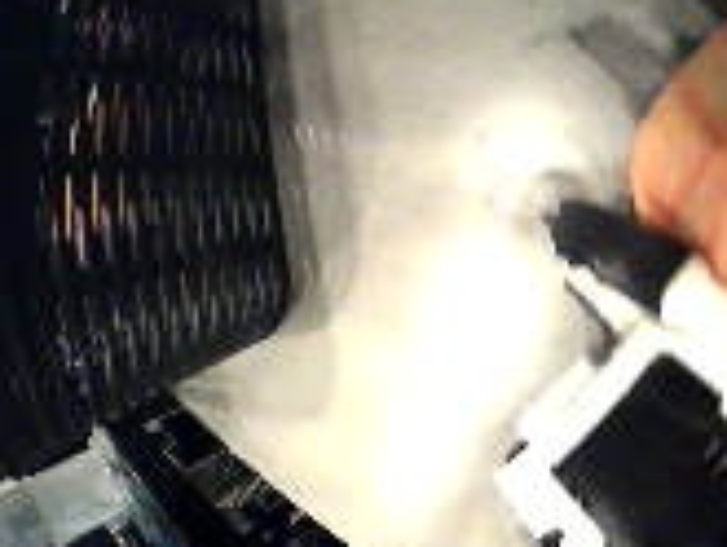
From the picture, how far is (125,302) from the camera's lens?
0.323 feet

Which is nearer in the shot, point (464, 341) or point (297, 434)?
point (464, 341)

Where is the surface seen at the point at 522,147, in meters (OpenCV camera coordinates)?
(0.050, -0.043, 0.102)

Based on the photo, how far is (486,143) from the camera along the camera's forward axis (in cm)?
10.8

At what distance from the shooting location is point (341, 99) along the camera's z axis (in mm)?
142

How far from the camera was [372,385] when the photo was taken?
0.474ft

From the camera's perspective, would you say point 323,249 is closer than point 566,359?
No

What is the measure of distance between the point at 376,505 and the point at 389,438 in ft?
0.161

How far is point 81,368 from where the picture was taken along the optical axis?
8.2 centimetres

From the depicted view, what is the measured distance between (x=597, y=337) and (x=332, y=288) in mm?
109

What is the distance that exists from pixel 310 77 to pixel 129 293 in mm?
122

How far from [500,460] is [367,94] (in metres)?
0.158

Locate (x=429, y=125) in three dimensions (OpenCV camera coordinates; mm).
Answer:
(23, -55, 120)

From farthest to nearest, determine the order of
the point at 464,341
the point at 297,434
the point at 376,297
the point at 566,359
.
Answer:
the point at 297,434, the point at 376,297, the point at 464,341, the point at 566,359

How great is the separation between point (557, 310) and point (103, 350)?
14.8 cm

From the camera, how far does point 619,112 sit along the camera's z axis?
3.24 inches

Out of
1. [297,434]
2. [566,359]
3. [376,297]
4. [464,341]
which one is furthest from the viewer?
[297,434]

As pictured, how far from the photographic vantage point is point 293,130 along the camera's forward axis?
0.525 feet

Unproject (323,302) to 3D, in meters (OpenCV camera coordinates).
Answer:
(-0.019, 0.013, 0.158)

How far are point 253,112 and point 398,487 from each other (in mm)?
201

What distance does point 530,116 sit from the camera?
0.325ft

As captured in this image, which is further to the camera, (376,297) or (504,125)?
(376,297)

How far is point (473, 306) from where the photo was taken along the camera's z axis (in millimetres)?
115
